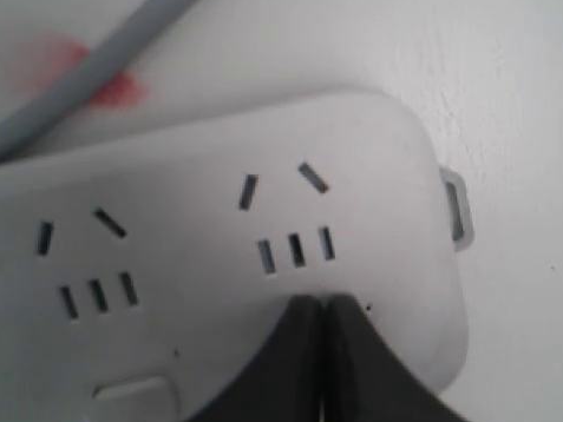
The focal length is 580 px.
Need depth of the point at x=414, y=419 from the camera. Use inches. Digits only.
2.8
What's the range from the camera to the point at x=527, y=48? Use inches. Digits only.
4.6
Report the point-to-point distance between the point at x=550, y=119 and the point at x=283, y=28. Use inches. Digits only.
2.3
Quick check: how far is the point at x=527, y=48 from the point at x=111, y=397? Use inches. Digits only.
4.3
